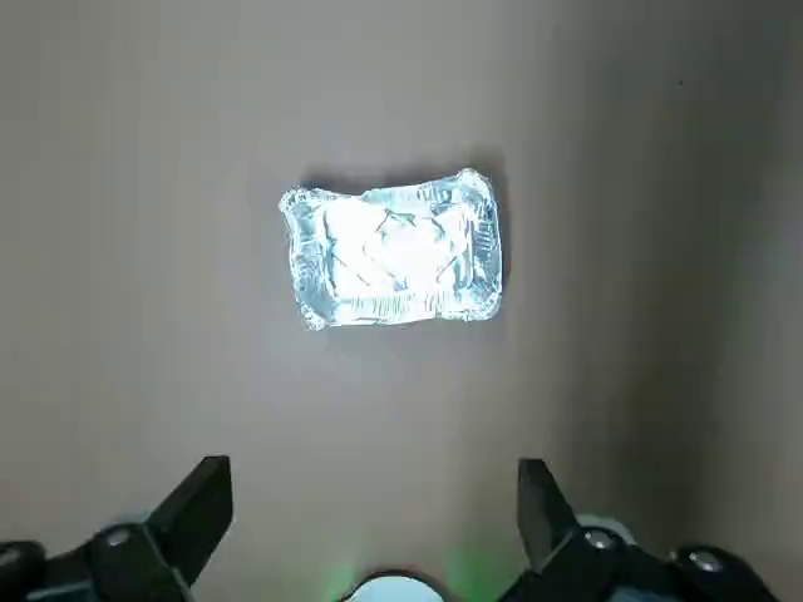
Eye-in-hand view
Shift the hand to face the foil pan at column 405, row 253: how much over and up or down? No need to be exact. right by 0.00 m; up by 0.06 m
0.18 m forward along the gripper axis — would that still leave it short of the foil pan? yes
